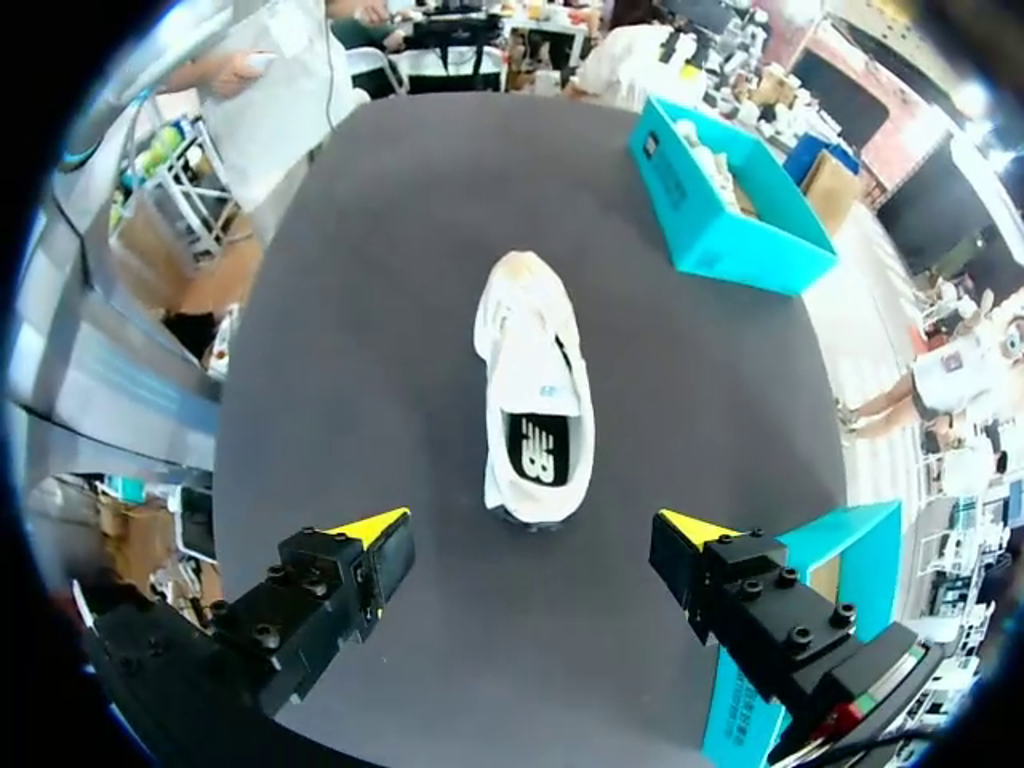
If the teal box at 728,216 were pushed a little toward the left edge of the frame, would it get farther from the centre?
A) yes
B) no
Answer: B)
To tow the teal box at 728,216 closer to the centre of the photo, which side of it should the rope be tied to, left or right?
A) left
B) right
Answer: A)
